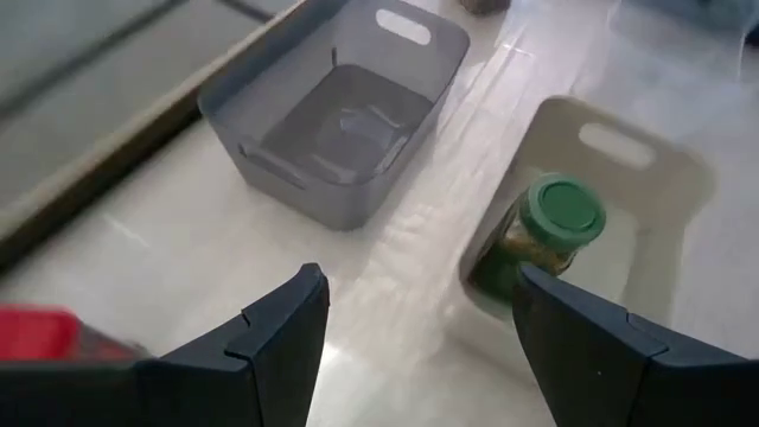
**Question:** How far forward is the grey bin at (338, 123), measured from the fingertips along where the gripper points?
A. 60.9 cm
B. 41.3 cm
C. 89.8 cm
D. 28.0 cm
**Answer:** D.

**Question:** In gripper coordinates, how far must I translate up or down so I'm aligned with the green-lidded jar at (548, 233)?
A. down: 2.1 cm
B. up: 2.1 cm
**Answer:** A.

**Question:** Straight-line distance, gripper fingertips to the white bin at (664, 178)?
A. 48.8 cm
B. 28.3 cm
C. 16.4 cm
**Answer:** B.

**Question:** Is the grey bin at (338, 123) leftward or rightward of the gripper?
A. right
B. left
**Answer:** B.

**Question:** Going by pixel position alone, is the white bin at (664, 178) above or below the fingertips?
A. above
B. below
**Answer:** A.

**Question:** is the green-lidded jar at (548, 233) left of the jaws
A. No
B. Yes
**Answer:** A.

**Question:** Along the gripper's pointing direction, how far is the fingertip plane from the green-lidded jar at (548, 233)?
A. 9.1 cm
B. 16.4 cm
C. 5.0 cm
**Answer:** A.

